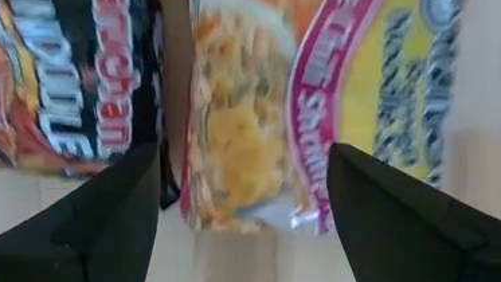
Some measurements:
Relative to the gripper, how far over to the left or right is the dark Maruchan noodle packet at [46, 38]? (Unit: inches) 3 inches to the left.
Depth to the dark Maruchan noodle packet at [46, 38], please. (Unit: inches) 7 inches.
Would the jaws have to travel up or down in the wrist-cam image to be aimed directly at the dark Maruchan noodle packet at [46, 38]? Up.
